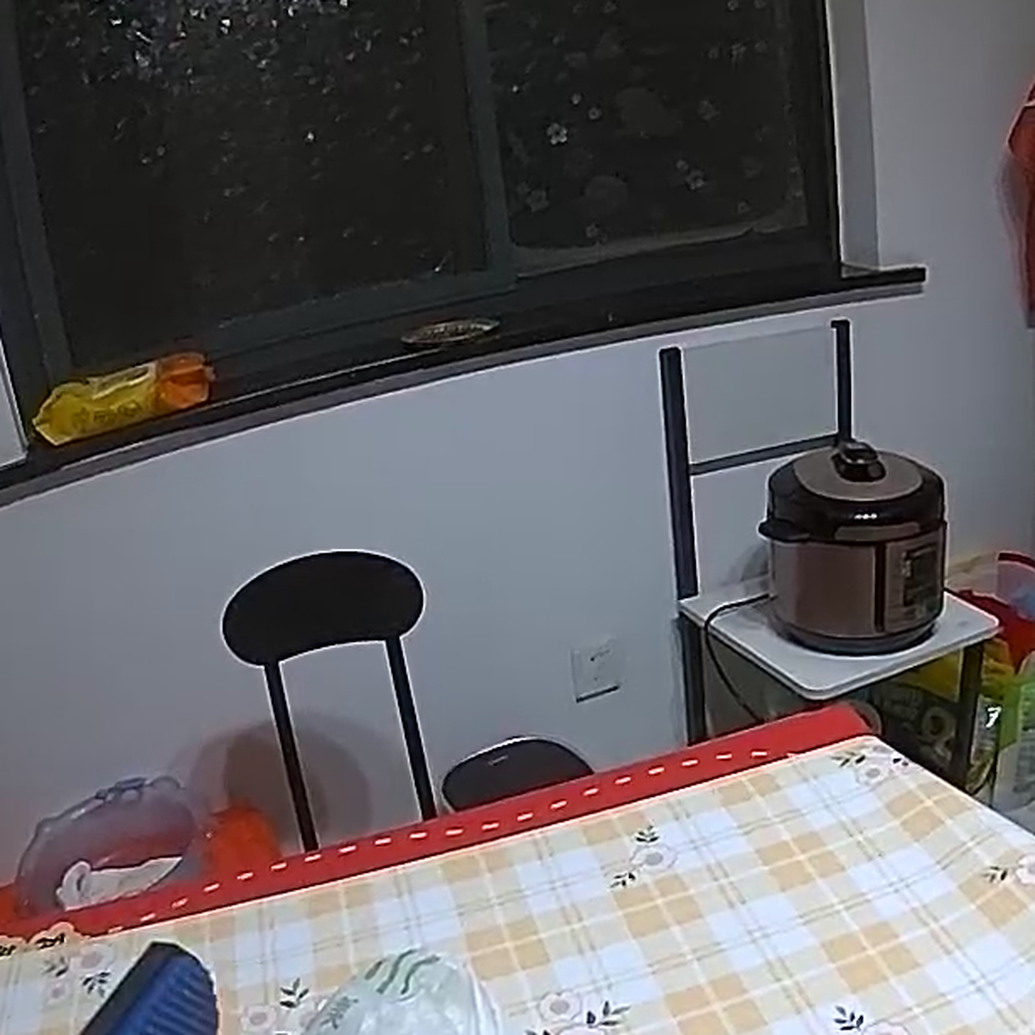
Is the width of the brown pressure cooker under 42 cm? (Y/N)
Y

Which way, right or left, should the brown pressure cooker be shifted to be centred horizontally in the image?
left

